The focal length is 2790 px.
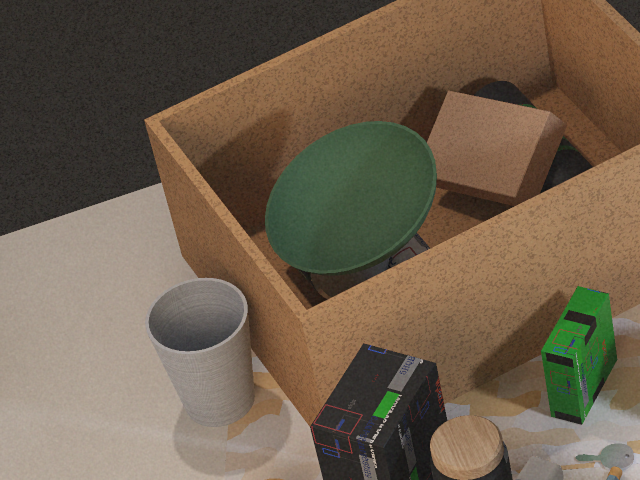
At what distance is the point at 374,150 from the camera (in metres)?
2.396

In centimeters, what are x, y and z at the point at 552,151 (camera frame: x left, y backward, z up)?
(-20.5, -246.3, 7.8)

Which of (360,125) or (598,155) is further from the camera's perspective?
(598,155)

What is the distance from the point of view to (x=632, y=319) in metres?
2.405

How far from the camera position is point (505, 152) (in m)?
2.460

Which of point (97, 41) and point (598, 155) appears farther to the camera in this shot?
point (97, 41)

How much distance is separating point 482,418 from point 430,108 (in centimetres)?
50.1

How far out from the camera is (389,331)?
228.4 cm

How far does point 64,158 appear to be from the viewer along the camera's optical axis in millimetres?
3890

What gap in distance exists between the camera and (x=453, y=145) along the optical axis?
2497 mm

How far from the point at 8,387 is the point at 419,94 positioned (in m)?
0.460

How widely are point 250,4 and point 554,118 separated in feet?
5.423

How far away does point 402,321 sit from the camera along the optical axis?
7.496 ft

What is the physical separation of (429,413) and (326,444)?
0.089 meters

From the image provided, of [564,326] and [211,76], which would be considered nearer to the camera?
[564,326]

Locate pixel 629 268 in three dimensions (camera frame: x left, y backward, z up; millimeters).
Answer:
(-264, -2382, -24)

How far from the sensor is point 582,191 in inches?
90.40
